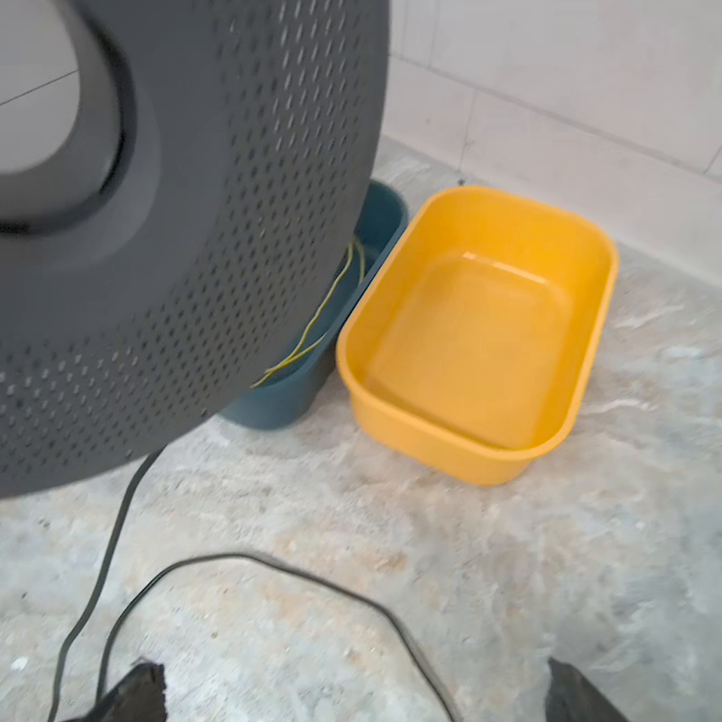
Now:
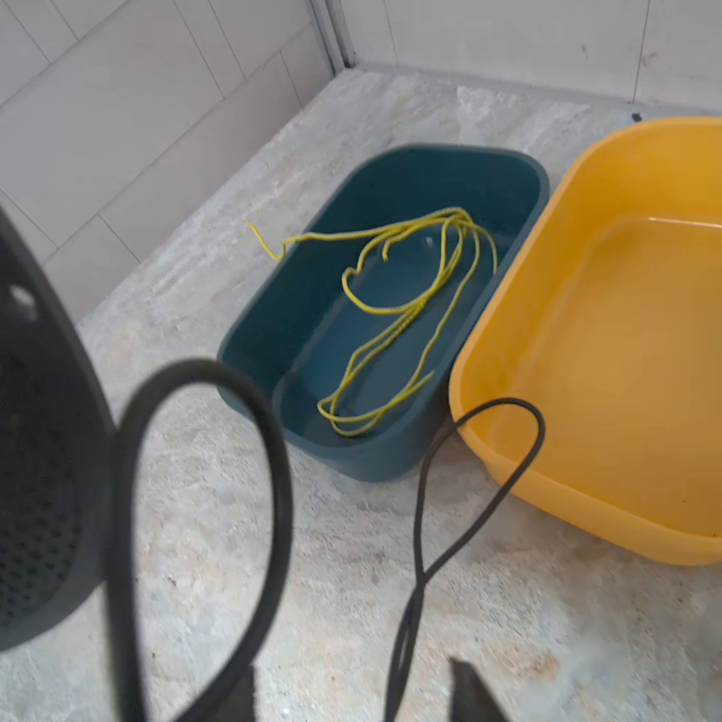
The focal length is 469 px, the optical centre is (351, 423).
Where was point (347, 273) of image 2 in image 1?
hidden
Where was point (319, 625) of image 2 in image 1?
[211, 549]
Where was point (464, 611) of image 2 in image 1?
[338, 528]
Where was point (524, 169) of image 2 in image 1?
[389, 198]
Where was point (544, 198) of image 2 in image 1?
[404, 224]
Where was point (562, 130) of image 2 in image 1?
[411, 179]
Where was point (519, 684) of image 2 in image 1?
[379, 576]
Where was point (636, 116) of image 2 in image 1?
[461, 182]
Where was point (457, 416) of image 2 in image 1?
[343, 369]
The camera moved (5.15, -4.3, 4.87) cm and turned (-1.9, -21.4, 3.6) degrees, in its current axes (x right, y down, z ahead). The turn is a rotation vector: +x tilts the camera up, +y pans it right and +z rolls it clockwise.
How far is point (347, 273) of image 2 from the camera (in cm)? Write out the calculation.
Match in image 1: hidden, so can't triangulate
Depth ~ 39.3 cm
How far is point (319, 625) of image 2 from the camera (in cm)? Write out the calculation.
Match in image 1: (211, 549)
Lens distortion: small, but non-square pixels can throw off triangulation
Depth ~ 28.5 cm
